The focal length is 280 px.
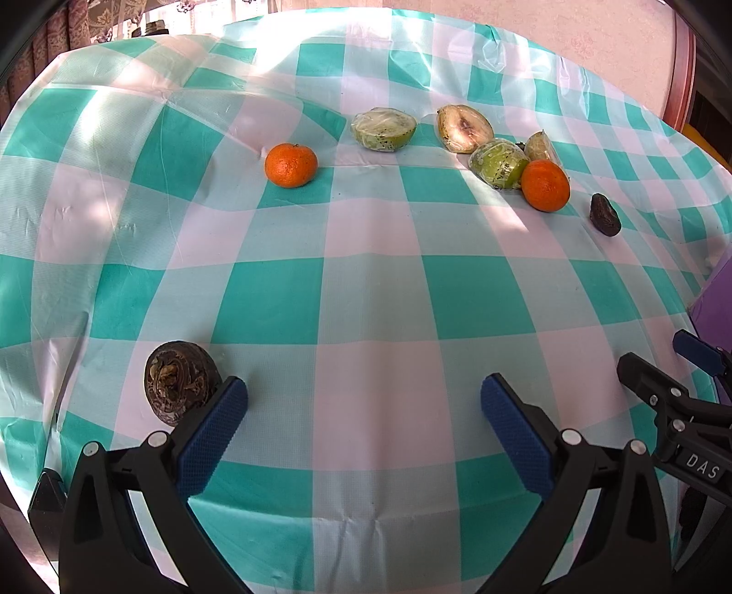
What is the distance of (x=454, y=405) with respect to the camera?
110 millimetres

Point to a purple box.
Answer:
(714, 302)

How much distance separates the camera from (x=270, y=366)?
0.397 ft

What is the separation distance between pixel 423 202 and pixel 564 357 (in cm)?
14.2

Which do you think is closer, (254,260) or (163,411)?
(163,411)

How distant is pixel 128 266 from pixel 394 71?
351 millimetres

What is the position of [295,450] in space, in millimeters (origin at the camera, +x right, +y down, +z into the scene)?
(-28, 60, 99)

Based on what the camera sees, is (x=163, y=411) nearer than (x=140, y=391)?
Yes

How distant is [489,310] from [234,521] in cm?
15.7

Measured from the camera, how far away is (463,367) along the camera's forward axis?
0.394ft

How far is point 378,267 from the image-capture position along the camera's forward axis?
0.156 m

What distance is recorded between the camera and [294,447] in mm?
100

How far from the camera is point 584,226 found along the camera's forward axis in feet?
0.624

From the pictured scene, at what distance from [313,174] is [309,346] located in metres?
0.145

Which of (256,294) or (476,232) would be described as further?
(476,232)

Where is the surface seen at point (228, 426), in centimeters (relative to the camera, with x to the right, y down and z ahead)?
(-5.1, 4.7, 8.9)

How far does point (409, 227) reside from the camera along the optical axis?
178 mm

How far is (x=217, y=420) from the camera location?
0.268 ft
